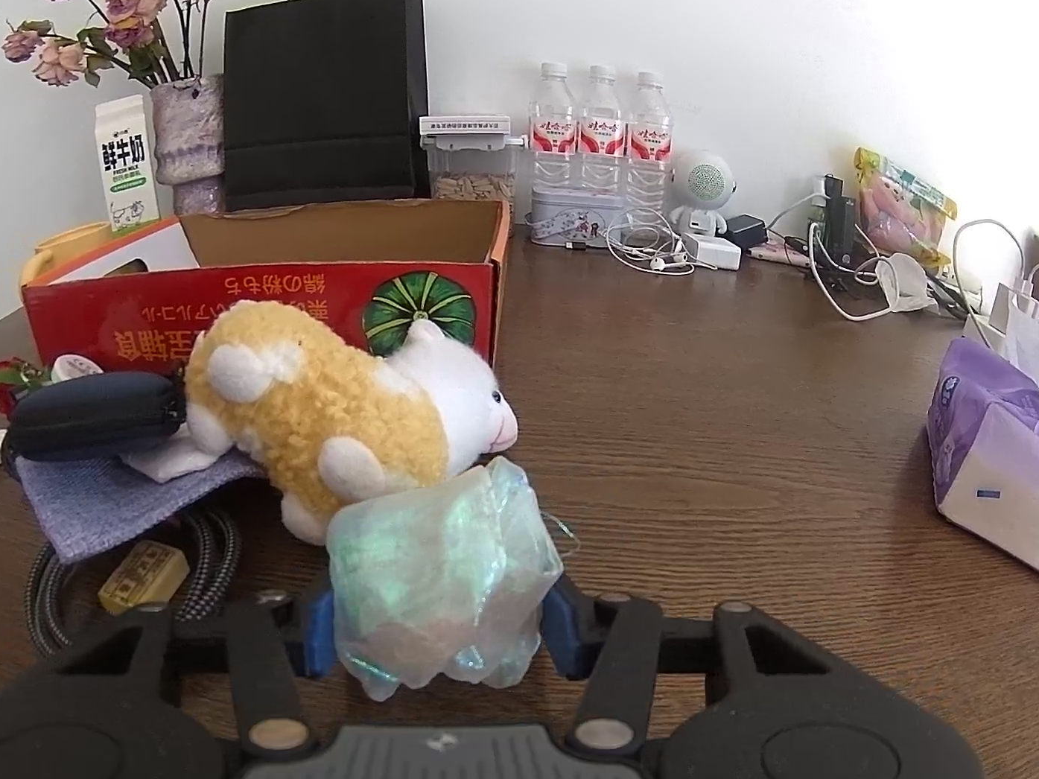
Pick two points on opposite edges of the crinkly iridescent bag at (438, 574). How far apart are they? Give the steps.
True size: about 4.6 cm
Edge pixels: (411, 490), (474, 684)
Size in pixels = sqrt((474 - 411)^2 + (684 - 490)^2) = 204 px
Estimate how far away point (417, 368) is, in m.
0.212
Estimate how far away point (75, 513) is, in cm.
16.4
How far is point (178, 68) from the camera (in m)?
0.583
